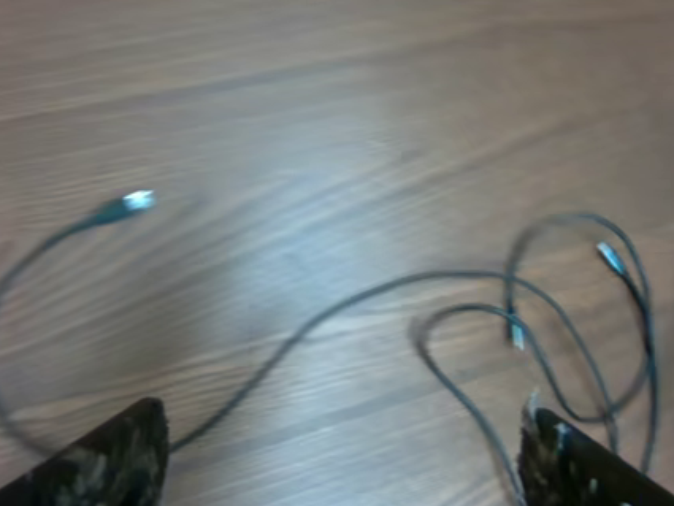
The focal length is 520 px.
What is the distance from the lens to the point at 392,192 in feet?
1.444

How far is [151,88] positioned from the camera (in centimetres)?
41.0

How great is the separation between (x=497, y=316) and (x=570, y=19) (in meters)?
0.297

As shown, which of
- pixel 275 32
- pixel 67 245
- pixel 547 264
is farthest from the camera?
pixel 547 264

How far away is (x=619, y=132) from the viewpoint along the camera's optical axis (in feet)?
1.599

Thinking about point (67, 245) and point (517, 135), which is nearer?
point (67, 245)

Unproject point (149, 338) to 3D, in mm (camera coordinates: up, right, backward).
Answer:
(-65, -142, -395)

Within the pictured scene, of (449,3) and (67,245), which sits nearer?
(67,245)

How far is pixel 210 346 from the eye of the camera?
1.322 feet

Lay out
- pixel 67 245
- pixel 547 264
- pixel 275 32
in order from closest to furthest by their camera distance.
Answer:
pixel 67 245
pixel 275 32
pixel 547 264

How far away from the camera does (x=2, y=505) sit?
5.9cm

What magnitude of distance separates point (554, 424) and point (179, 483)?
1.226 ft

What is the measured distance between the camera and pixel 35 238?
0.387m

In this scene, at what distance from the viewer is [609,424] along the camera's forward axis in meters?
0.461

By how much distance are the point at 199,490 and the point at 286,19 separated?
385 mm

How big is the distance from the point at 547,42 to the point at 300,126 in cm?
25.5

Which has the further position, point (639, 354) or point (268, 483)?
point (639, 354)

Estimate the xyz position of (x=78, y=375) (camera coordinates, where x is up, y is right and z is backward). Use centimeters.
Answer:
(-9.0, -19.0, -38.4)

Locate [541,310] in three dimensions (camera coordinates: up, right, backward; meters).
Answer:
(-0.051, 0.184, -0.457)

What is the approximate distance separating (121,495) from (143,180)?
35.7 centimetres

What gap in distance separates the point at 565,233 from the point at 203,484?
37.4 centimetres

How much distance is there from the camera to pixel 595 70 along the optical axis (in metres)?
0.488

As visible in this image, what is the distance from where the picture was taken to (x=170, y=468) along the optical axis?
39.1 centimetres
